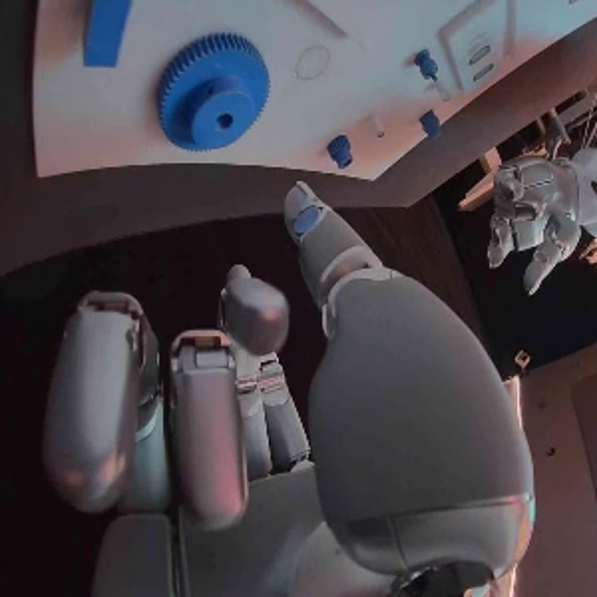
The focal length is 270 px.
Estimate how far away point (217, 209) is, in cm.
24.6
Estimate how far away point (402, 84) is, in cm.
19.1
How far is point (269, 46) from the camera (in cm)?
11.1
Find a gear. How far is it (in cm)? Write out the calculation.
Position in the image: (209, 88)
Opposite edges: (212, 34), (212, 150)
Size in the image = 150 − 34 = 116 px
Actual size ≈ 4.7 cm
Distance = focal length × actual size ÷ size in the image = 270 × 4.7 ÷ 116 = 10.9 cm
